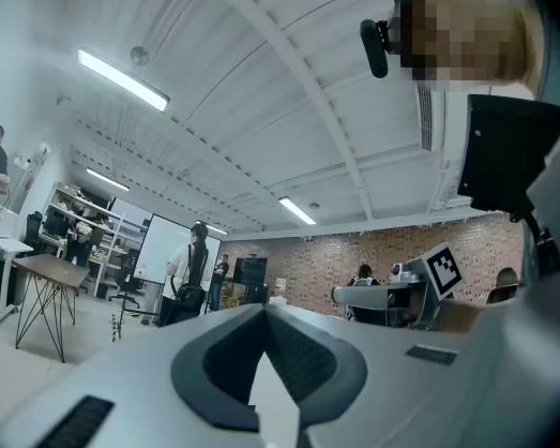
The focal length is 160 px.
What is the distance between the camera and the point at [201, 161] in m? Roughly is fine. Return JSON. Answer: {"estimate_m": 3.0}
Is it the point at [227, 196] or the point at [161, 160] that's closer to the camera? Return JSON. Answer: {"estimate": "point at [161, 160]"}
How far is the point at [365, 204] from me, looking through this camera in m? Roughly is fine. Return JSON. Answer: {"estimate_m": 3.5}
At what distance from the camera does the point at [391, 152] appear in m? Roughly is fine. Return JSON. Answer: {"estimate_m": 2.3}
Roughly how far is the point at [227, 196] from the point at [161, 160] in the actual scene in m? Roughly is fine. Return JSON. Answer: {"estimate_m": 2.0}
Measured from the camera, is the point at [278, 167] farther than the point at [272, 243]? Return JSON. Answer: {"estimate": false}
The point at [365, 204] to the point at [201, 161], how far in m? Roughly is fine. Return JSON. Answer: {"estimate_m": 3.7}
Measure the straight-line distance from the point at [272, 243] to the point at [278, 167]. I need it in m. Roughly is fine. Return JSON. Answer: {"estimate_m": 3.1}
